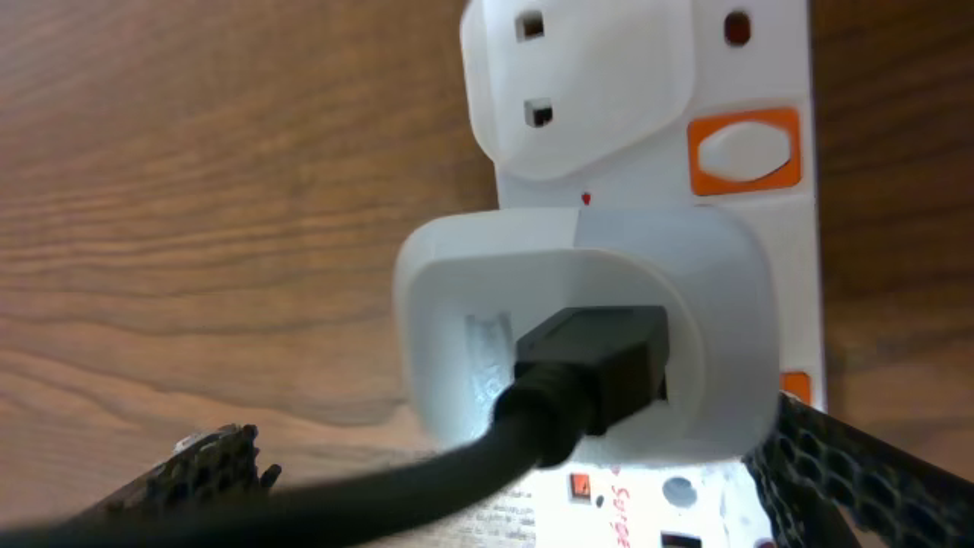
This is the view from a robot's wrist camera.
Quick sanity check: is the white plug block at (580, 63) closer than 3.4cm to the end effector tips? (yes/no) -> No.
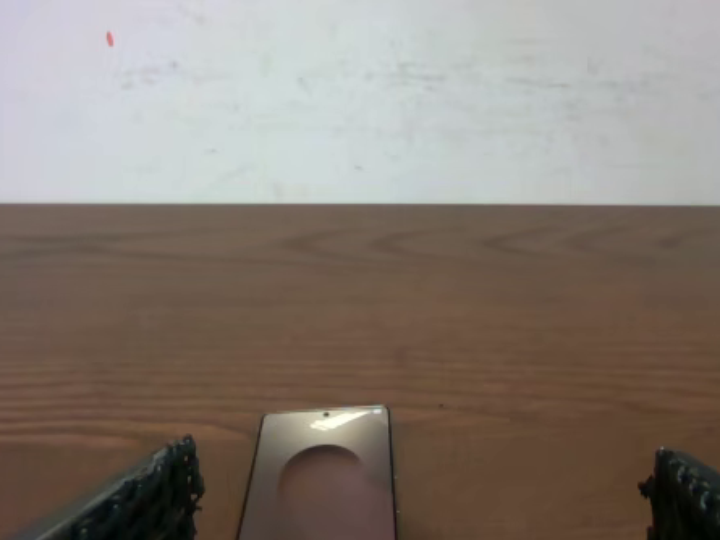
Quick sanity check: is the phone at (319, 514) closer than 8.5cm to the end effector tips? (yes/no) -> No.
